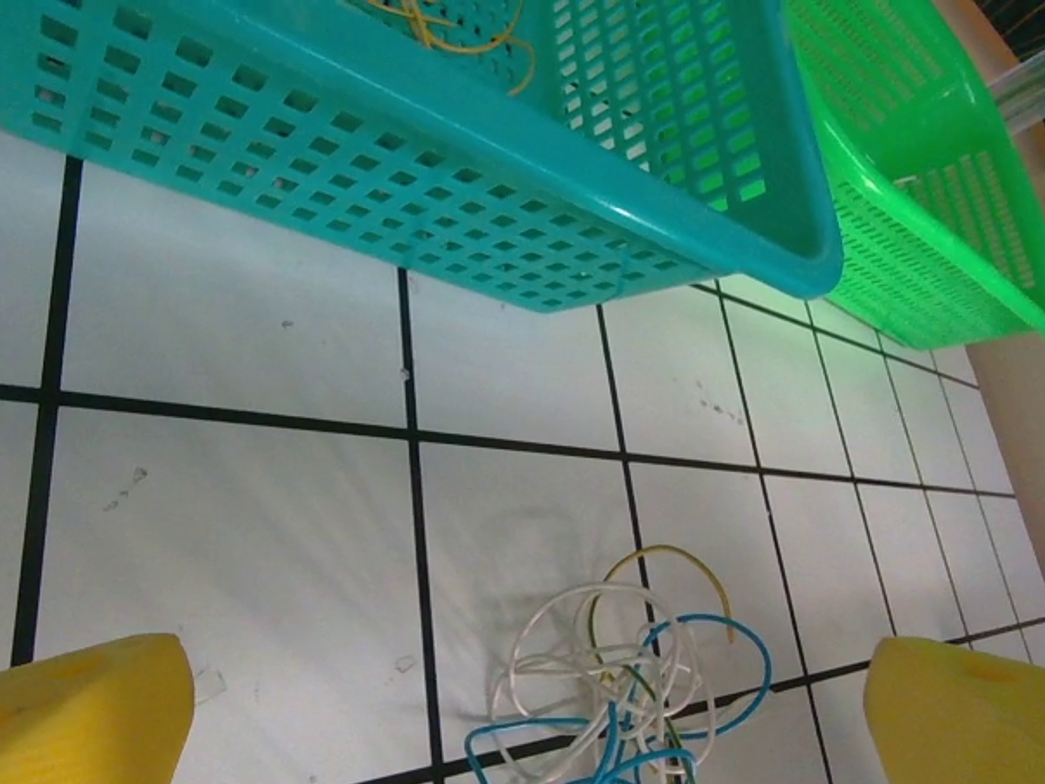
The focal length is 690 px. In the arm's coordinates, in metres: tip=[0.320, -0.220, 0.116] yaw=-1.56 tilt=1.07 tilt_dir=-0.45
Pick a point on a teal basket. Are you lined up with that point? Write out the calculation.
Teal basket: pixel (175, 99)
Where the gripper would land if lowered straight down: (251, 699)
Error right in the picture ~ -0.057 m
Error up in the picture ~ 0.117 m
Picture right, in the arm's axes = (cos(yaw), sin(yaw)) = (cos(-1.56), sin(-1.56)) = (0.011, -1.000)
Picture up, in the arm's axes = (-sin(yaw), cos(yaw)) = (1.000, 0.011)
Move = error right * picture right + error up * picture up = -0.057 * (0.011, -1.000) + 0.117 * (1.000, 0.011) = (0.116, 0.058) m
Target = tip + move = (0.320, -0.220) + (0.116, 0.058) = (0.436, -0.162) m
Length of the move = sqrt(0.116**2 + 0.058**2) = 0.130 m
Lined up (within 0.02 m)? 0.130 >= 0.02, so no
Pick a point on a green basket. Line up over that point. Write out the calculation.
Green basket: pixel (948, 250)
Where the gripper would land if lowered straight down: (251, 699)
Error right in the picture ~ 0.273 m
Error up in the picture ~ 0.213 m
Picture right, in the arm's axes = (cos(yaw), sin(yaw)) = (cos(-1.56), sin(-1.56)) = (0.011, -1.000)
Picture up, in the arm's axes = (-sin(yaw), cos(yaw)) = (1.000, 0.011)
Move = error right * picture right + error up * picture up = 0.273 * (0.011, -1.000) + 0.213 * (1.000, 0.011) = (0.216, -0.271) m
Target = tip + move = (0.320, -0.220) + (0.216, -0.271) = (0.536, -0.491) m
Length of the move = sqrt(0.216**2 + (-0.271)**2) = 0.347 m
Lined up before the move (within 0.02 m)? 0.347 >= 0.02, so no
